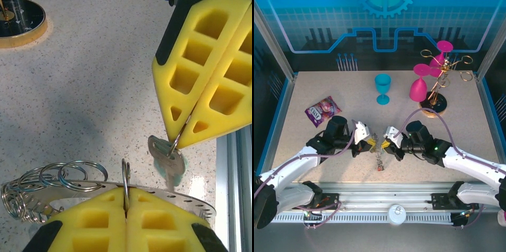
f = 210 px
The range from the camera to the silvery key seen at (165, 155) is 4.1 inches.
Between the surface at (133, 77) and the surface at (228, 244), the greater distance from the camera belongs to the surface at (133, 77).
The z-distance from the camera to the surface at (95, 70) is 14.5 inches.
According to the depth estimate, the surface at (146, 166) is 10.7 inches from the camera.
